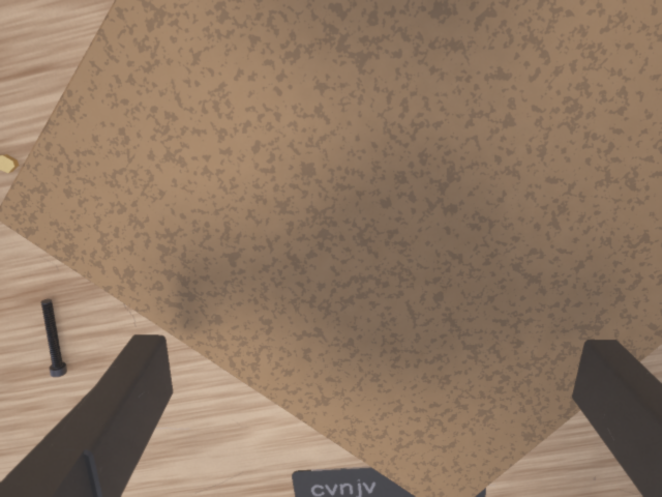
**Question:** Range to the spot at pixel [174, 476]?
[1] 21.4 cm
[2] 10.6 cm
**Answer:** [1]

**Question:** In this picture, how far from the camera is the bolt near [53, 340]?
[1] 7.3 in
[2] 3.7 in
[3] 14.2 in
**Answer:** [1]

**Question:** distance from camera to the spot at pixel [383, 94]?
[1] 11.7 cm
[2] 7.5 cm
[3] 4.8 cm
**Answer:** [1]

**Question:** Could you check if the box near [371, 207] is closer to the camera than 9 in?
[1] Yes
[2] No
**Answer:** [1]

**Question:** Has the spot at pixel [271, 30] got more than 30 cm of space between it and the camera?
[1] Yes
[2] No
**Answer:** [2]

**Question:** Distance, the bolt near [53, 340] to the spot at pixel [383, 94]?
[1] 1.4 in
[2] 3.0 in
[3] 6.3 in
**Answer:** [3]

